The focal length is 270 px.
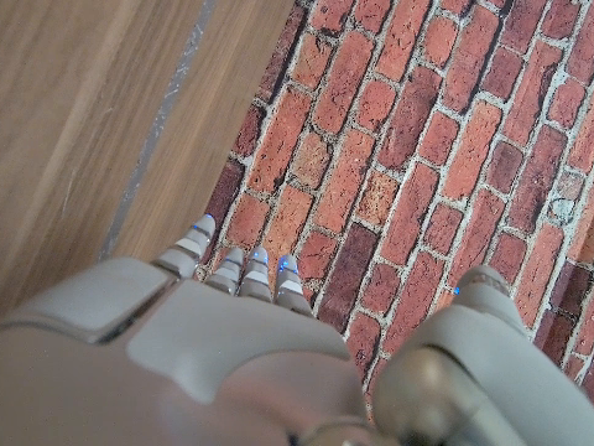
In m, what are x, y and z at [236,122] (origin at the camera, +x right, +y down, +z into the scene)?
(-0.101, -0.155, 0.461)

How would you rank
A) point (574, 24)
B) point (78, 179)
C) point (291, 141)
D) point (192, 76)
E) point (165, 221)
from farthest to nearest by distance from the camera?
1. point (574, 24)
2. point (291, 141)
3. point (165, 221)
4. point (192, 76)
5. point (78, 179)

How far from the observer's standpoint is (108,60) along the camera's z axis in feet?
0.53

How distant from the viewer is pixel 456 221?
0.53 m

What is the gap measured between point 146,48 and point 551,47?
723mm

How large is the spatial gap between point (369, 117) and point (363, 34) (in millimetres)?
143

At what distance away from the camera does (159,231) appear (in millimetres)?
326

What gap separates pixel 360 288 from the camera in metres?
0.51

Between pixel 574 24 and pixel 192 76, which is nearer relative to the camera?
pixel 192 76

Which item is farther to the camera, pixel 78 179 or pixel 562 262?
pixel 562 262

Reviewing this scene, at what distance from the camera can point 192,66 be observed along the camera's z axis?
257 mm

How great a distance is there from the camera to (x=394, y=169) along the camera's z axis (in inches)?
20.70

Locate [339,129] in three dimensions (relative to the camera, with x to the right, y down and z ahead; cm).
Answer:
(7.8, -15.9, 51.9)

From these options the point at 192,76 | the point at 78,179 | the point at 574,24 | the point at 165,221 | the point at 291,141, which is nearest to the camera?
the point at 78,179

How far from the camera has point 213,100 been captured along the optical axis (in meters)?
0.34

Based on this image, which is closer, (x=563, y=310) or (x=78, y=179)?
(x=78, y=179)

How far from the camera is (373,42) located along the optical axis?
0.53 m

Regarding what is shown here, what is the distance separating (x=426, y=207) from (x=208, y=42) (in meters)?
0.44

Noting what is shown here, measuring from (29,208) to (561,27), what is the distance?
0.84 m

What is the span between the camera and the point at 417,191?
1.734 ft

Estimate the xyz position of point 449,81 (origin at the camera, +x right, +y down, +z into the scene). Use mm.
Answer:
(287, -246, 540)

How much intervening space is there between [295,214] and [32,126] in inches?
15.63

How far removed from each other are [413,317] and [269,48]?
51.6 cm
